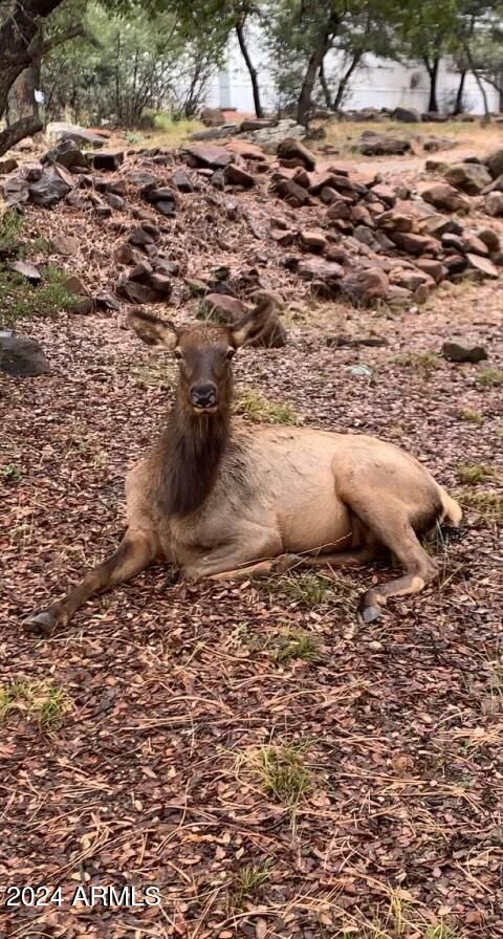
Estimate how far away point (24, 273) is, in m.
9.906
